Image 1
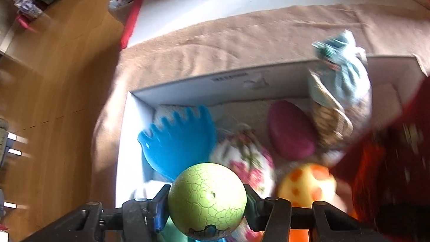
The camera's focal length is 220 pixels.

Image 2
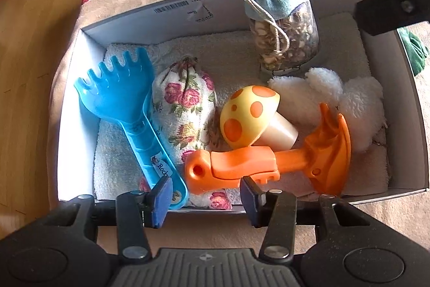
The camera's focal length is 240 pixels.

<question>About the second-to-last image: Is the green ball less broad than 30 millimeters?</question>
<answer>No</answer>
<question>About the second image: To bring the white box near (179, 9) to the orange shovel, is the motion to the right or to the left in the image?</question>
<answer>Right</answer>
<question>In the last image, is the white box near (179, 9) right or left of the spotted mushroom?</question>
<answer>Left</answer>
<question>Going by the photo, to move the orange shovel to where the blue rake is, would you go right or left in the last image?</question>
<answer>Left</answer>
